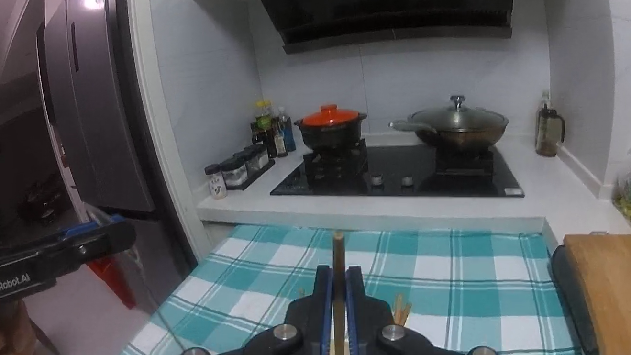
Pulling the fridge at (95, 114) toward the side edge of the photo it's farthest from: right or left? Right.
Suppose the fridge at (95, 114) moved straight down the image without any sideways drift. Would it end up in the right half of the frame? No.
